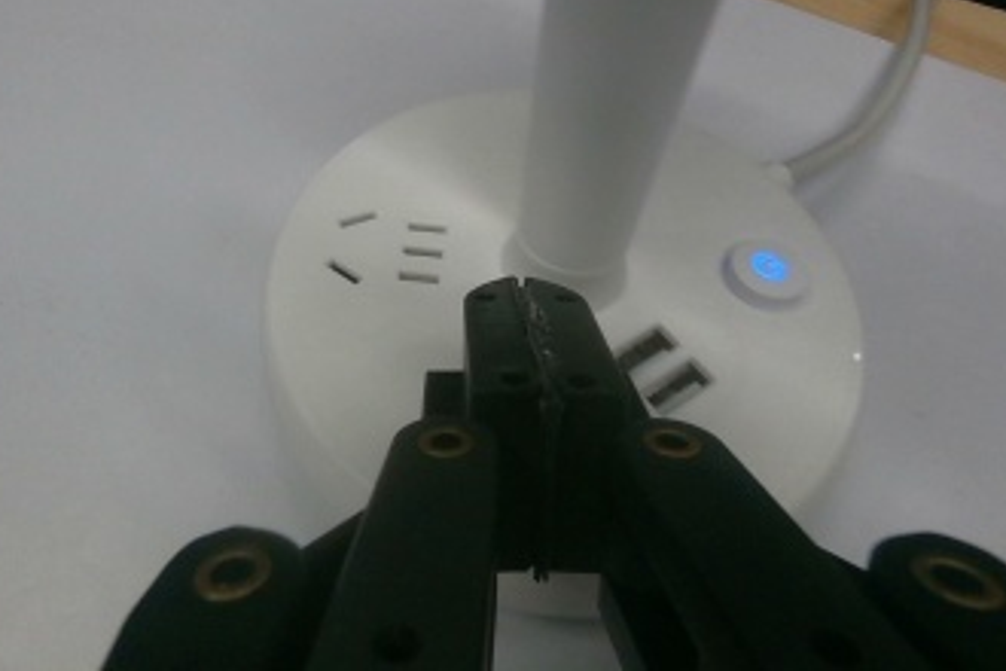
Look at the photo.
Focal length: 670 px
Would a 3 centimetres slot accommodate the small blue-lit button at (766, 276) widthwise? Yes.
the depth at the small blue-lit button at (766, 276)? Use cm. 12.7 centimetres.
